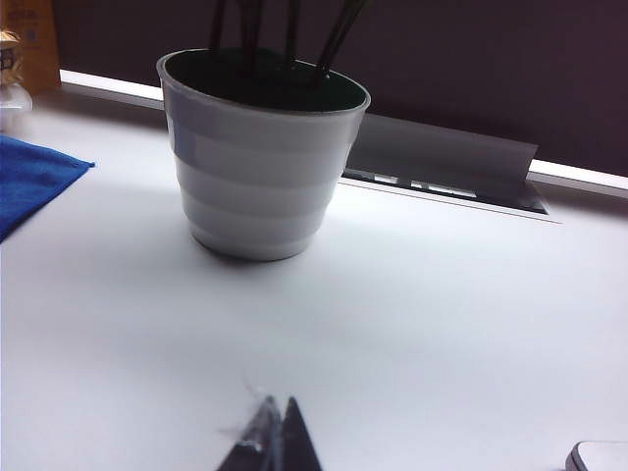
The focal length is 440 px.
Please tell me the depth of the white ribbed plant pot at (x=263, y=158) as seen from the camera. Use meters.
0.301 m
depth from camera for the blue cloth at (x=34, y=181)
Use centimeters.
40.8 cm
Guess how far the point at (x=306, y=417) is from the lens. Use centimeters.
25.2 cm
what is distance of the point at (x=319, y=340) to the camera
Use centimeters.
30.4 cm
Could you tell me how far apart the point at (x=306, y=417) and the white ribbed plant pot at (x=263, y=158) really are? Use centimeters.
16.5 cm
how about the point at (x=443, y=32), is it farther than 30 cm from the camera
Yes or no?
yes
